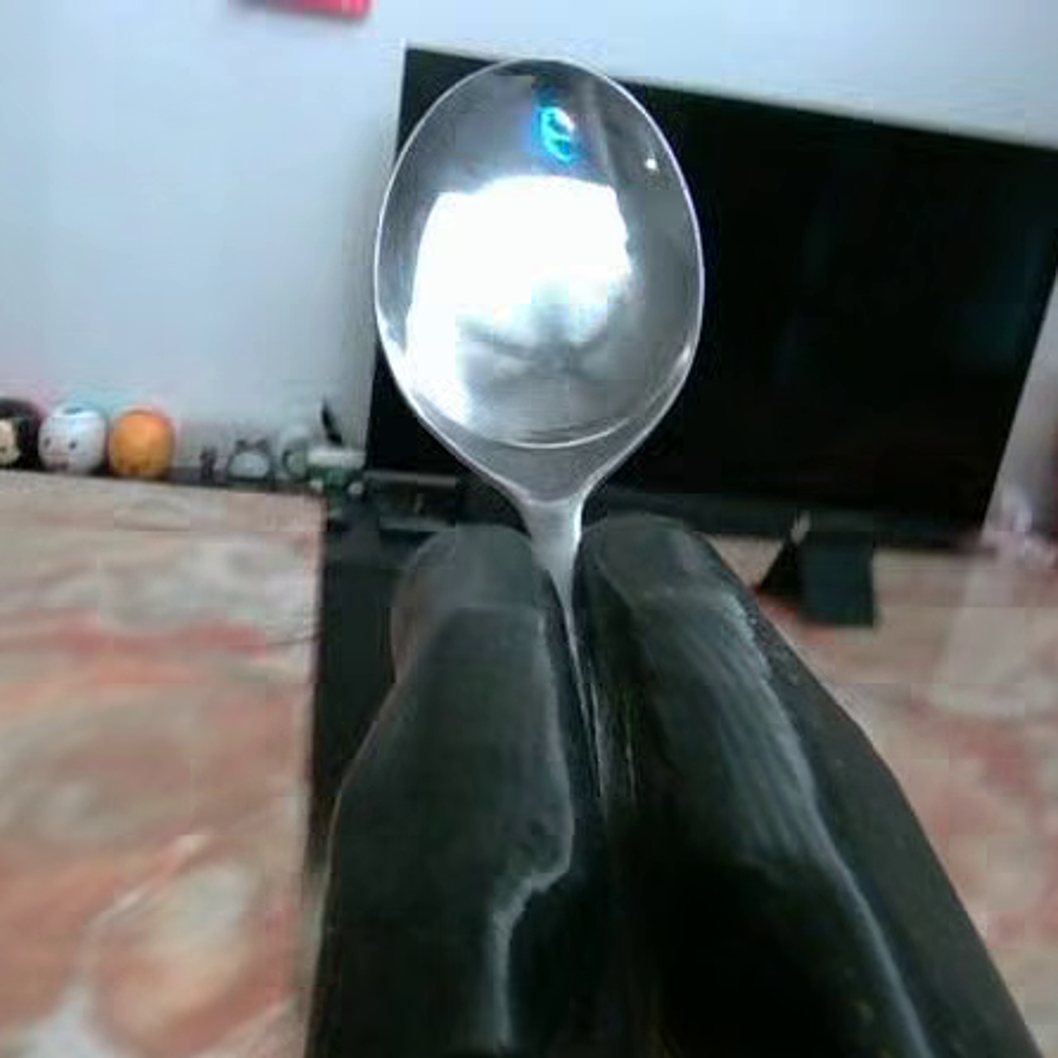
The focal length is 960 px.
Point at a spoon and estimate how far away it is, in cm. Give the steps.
Pixel: (537, 243)
Endpoints: (377, 245), (677, 393)
Apparent span = √((677 - 377)² + (393 - 245)²) = 335 px
True span ≈ 4.1 cm
Distance = focal length × true span / apparent span = 960 × 4.1 / 335 = 11.7 cm
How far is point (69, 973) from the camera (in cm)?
31.1
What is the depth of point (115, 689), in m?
0.50
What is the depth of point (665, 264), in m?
0.11
